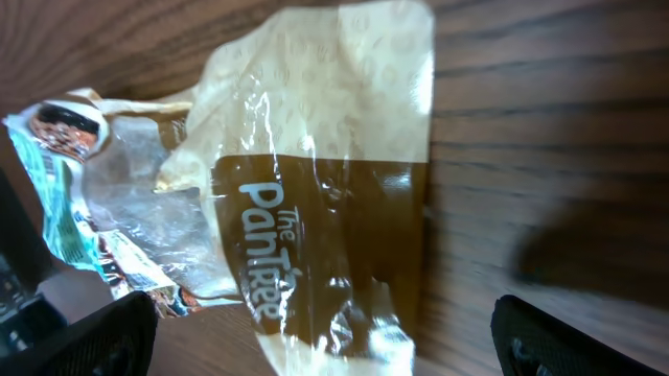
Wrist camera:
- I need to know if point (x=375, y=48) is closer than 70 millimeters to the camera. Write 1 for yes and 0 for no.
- 0
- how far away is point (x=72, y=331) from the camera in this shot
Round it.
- It's 7 centimeters away.
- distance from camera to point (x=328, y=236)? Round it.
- 12 centimeters, roughly.
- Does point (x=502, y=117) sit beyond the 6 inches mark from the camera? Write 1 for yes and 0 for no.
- 0
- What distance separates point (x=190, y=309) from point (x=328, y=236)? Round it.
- It comes to 14 centimeters.
